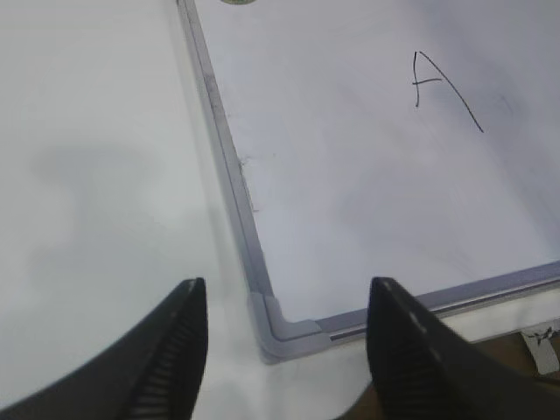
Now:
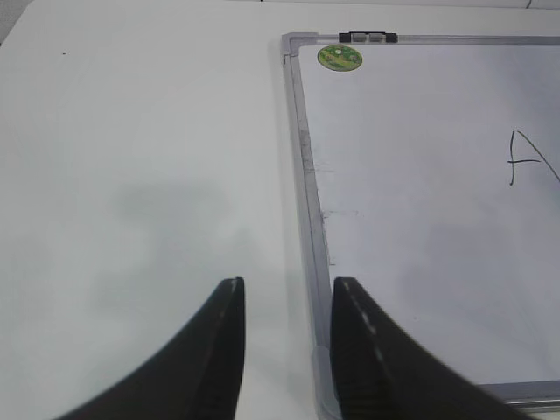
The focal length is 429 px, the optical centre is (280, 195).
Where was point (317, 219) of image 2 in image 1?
[235, 167]
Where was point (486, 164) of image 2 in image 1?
[392, 88]
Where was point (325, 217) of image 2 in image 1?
[243, 164]
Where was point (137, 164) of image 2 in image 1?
[26, 134]
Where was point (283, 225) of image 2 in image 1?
[201, 178]
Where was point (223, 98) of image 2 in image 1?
[114, 47]
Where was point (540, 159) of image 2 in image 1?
[441, 77]
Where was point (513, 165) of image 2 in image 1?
[417, 87]
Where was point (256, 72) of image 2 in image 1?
[147, 13]
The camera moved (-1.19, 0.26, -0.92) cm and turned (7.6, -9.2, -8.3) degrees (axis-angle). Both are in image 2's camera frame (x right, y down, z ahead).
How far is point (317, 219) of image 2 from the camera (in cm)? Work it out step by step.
Match in image 1: (235, 167)
Lens distortion: small
Corrected for the turn = (235, 167) rotated by (-7.6, 9.2, 8.3) degrees = (304, 223)
Parallax in x = 304 − 317 = -13 px
Pixels from centre = 304 − 280 = 24 px
Depth = (focal length × move right − pixels from centre × move ahead) ÷ parallax = (429 × (-1.19) − 24 × (-0.92)) ÷ (-13) = (-510.51 − (-22.08)) ÷ (-13) = -488.43 ÷ (-13) = 37.6 cm
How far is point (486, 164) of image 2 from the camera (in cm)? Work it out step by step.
Match in image 1: (392, 88)
Lens distortion: small
Corrected for the turn = (392, 88) rotated by (-7.6, 9.2, 8.3) degrees = (477, 165)
Parallax in x = 477 − 486 = -9 px, too small to triangulate
Depth by eye ≈ 42.4 cm
